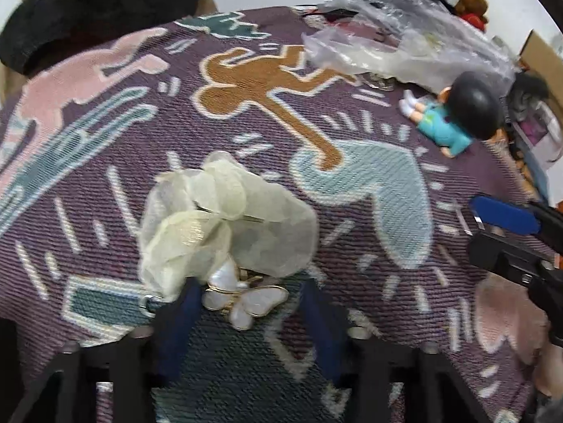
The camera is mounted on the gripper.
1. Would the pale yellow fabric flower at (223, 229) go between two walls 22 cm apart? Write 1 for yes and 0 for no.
1
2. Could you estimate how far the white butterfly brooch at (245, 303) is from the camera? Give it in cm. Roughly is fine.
12 cm
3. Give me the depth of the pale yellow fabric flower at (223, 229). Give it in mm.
132 mm
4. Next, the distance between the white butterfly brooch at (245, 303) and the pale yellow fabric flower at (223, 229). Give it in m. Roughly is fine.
0.04 m
